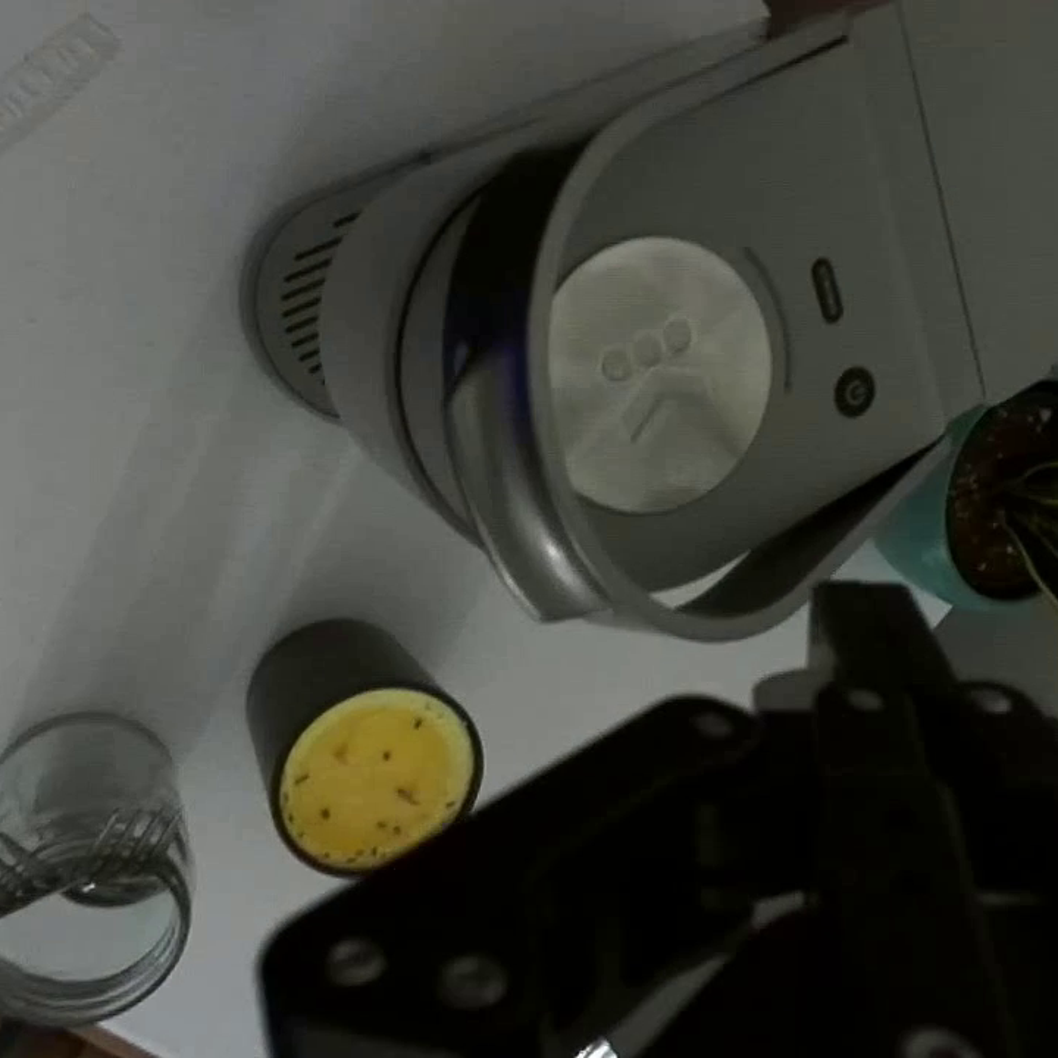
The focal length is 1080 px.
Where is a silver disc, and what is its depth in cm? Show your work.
Pixel: (660, 357)
Edge pixels: (644, 238), (679, 505)
Size in the image = √((679 - 644)² + (505 - 238)²) = 269 px
Physical size ≈ 6.4 cm
Depth = focal length × physical size / size in the image = 1080 × 6.4 / 269 = 25.7 cm
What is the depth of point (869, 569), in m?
0.676
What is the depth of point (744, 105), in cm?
24.5
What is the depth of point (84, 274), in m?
0.455
